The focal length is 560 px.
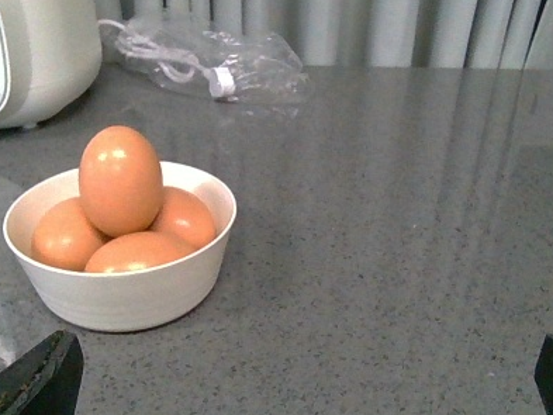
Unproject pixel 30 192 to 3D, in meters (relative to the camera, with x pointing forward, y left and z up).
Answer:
(0.303, 0.136, 0.009)

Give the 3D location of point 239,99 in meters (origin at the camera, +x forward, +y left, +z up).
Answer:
(0.591, 0.039, 0.113)

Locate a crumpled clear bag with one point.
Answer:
(211,56)

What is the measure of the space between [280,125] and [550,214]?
25.1 cm

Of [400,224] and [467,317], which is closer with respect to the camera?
[467,317]

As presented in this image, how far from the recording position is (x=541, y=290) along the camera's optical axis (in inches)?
12.67

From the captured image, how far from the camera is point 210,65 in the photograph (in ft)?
1.975

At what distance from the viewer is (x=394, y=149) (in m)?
0.498

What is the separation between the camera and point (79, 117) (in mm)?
542

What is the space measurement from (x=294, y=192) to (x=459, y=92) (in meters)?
0.323

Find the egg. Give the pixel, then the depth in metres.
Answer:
[120,180], 0.270 metres

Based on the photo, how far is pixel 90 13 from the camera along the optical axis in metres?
0.541

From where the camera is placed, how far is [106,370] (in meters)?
0.254

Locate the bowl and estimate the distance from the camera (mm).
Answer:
(128, 296), 252 mm

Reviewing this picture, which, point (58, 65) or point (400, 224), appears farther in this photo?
point (58, 65)

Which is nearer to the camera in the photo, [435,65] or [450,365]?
[450,365]

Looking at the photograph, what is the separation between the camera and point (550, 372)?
0.099m

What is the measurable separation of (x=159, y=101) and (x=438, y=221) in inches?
13.18

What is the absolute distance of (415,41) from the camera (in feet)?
2.456

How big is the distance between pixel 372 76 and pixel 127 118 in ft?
1.022
